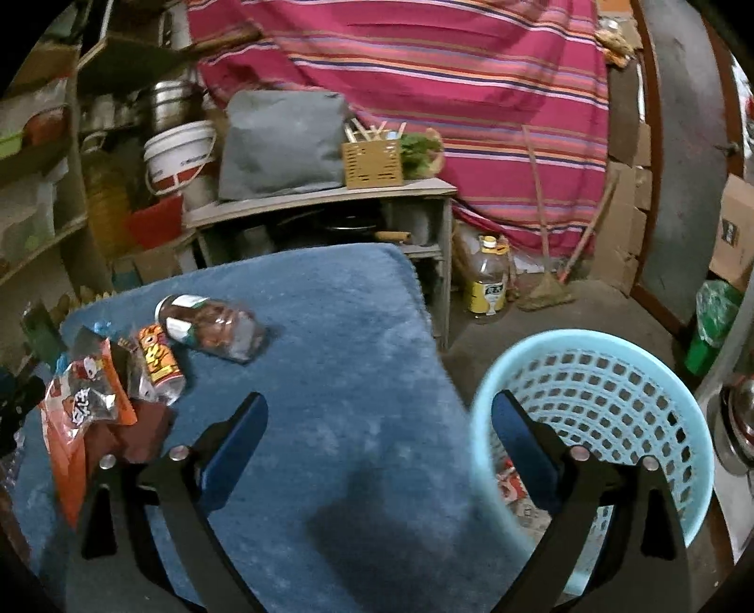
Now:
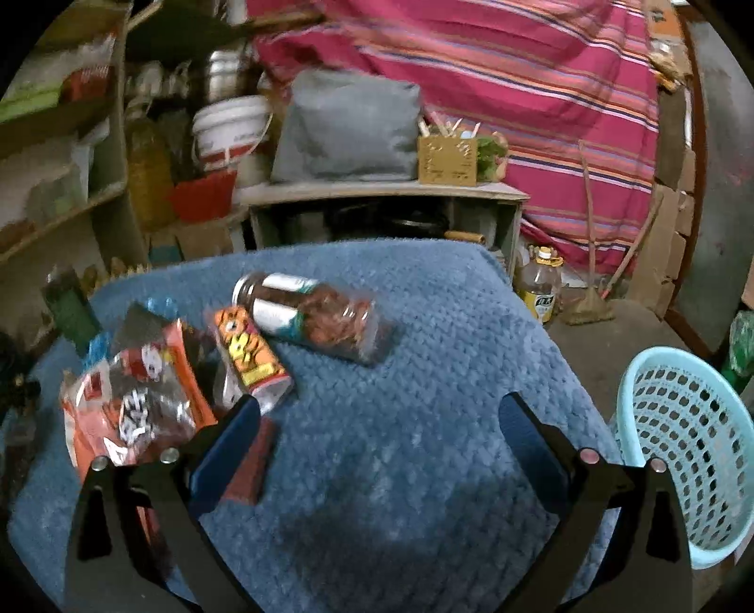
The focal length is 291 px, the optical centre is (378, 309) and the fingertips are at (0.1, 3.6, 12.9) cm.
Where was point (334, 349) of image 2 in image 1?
[218, 352]
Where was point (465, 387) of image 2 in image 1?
[308, 379]
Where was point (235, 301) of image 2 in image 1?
[157, 318]
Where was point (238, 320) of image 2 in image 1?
[154, 334]
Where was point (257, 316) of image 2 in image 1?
[169, 329]
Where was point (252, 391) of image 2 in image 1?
[157, 385]
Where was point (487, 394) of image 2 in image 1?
[324, 385]
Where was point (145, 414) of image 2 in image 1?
[87, 404]
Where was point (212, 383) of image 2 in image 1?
[127, 380]
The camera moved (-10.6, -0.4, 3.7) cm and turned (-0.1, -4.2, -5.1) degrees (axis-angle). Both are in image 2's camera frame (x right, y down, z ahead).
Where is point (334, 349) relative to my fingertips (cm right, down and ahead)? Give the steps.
In image 1: (218, 352)
Lens distortion: too large to triangulate
Depth ≈ 22.1 cm
Right of the camera = (x − centre x) × depth / focal length = (334 − 378) × 22.1 / 291 = -3.3 cm
Down from the camera = (y − centre y) × depth / focal length = (349 − 309) × 22.1 / 291 = 3.0 cm
Offset = (right, down, depth) − fingertips = (-3.3, 3.0, 22.1) − (0.1, 3.6, 12.9) = (-3.4, -0.6, 9.2) cm
Would closing now pinch that exact spot? no
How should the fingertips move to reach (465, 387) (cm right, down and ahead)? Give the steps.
In image 1: (308, 379)
Lens distortion: small
Without the rotation = (308, 379) rotated by (0.1, 4.2, 5.1) degrees = (324, 372)
Parallax in x = 324 − 465 = -141 px
Pixels from centre = 324 − 378 = -54 px
Depth = (focal length × move right − pixels from centre × move ahead) / parallax = (291 × (-10.6) − (-54) × 3.7) / (-141) = (-3084.6 − (-199.8)) / (-141) = -2884.8 / (-141) = 20.5 cm
Right of the camera ≈ 6.5 cm
Down from the camera ≈ 5.8 cm
Offset = (right, down, depth) − fingertips = (6.5, 5.8, 20.5) − (0.1, 3.6, 12.9) = (6.4, 2.2, 7.6) cm
Would closing now pinch that exact spot? no
